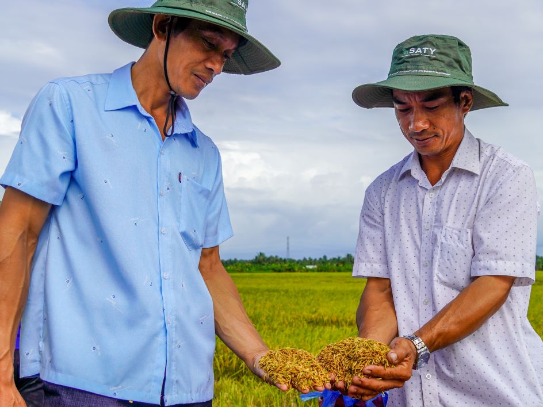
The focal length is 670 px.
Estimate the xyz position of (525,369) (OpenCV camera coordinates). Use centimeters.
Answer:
(84, 55, 220)

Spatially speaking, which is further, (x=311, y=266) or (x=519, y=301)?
(x=311, y=266)

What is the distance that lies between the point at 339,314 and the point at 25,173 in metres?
8.20

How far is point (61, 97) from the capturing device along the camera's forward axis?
205 centimetres

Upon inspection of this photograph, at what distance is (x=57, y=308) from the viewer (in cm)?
198

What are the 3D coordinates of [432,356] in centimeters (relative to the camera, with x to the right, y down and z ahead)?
(56, 53, 231)

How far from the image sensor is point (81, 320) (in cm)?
199

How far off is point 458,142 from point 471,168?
0.14 metres

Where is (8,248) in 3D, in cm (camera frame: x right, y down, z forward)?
(-74, 13, 195)

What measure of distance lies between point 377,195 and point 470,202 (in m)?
0.41

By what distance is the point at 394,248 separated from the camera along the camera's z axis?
8.01 ft

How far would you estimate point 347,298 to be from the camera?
13.7 meters

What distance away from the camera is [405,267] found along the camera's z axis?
238cm

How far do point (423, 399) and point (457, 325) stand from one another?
32cm

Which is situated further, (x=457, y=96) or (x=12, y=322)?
(x=457, y=96)

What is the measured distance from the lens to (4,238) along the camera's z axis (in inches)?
76.8

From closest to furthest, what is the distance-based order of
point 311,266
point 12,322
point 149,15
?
point 12,322
point 149,15
point 311,266

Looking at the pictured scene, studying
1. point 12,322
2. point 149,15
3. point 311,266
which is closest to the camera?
point 12,322

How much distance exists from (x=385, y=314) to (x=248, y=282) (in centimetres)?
1842

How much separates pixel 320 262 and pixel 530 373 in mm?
32095

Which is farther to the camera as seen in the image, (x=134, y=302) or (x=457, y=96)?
(x=457, y=96)

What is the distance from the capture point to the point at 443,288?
2280 millimetres

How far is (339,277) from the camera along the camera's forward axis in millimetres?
24253
